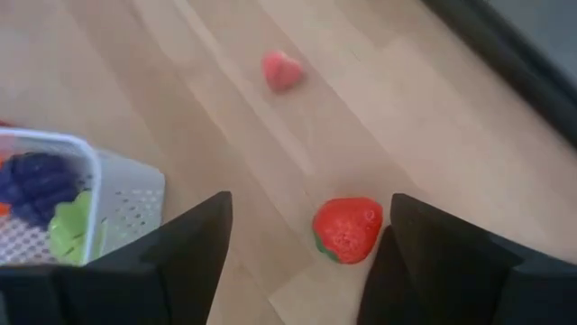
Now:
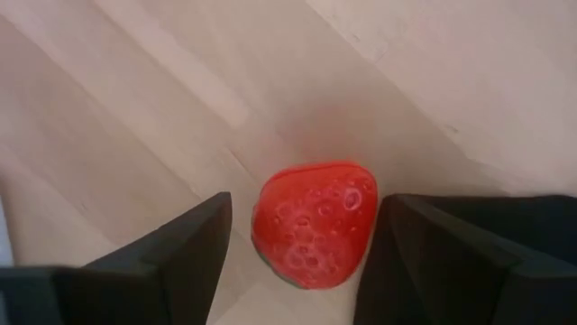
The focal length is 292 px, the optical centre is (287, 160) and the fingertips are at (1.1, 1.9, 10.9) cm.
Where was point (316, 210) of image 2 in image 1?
[350, 217]
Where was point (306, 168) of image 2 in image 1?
[345, 198]
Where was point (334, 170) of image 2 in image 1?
[360, 200]
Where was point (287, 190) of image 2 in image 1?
[336, 207]
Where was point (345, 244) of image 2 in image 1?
[364, 235]
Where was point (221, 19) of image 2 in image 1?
[311, 120]
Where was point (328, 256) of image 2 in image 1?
[354, 240]
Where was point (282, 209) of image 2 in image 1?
[334, 213]
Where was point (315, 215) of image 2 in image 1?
[350, 219]
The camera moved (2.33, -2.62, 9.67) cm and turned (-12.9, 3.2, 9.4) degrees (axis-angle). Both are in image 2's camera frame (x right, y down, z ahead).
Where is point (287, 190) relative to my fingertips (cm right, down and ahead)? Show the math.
Match in image 1: (336, 207)
Lens distortion: small
Without the rotation = (336, 207) rotated by (12.9, -3.2, -9.4) degrees = (321, 134)
Disparity in y = 134 − 190 = -56 px
Pixels from centre = 134 − 160 = -26 px
Depth = (focal length × move down − pixels from centre × move ahead) ÷ disparity = (292 × (-2.62) − (-26) × 9.67) ÷ (-56) = (-765.04 − (-251.42)) ÷ (-56) = -513.62 ÷ (-56) = 9.2 cm
Right of the camera = (x − centre x) × depth ÷ focal length = (287 − 287) × 9.2 ÷ 292 = 0.0 cm
Down from the camera = (y − centre y) × depth ÷ focal length = (190 − 160) × 9.2 ÷ 292 = 0.9 cm
Offset = (right, down, depth) − fingertips = (0.0, 0.9, 9.2) − (1.1, 1.9, 10.9) = (-1.1, -1.0, -1.7) cm
Between the fingers? maybe
